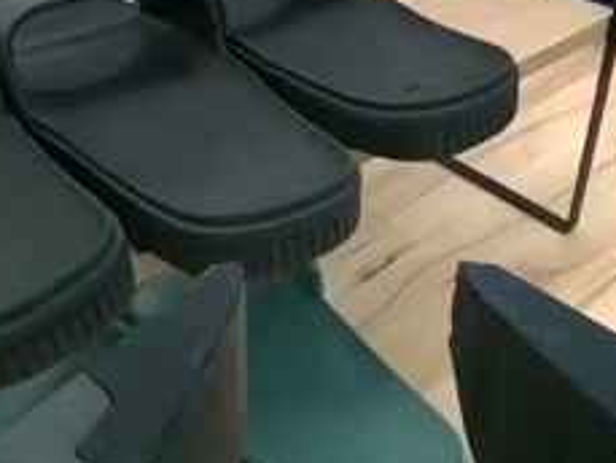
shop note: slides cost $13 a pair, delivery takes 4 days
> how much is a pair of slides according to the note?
$13 a pair
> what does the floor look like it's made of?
light wood or wood-look planks
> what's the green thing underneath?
the smooth green surface is below the dark, ridged-edged footwear.
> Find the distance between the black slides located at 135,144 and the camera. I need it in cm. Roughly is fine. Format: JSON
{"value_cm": 31}
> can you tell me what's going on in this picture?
a gripper's two dark fingers are pointed toward a row of black slide-style footwear, with a green surface below and a pale wood-look floor behind.
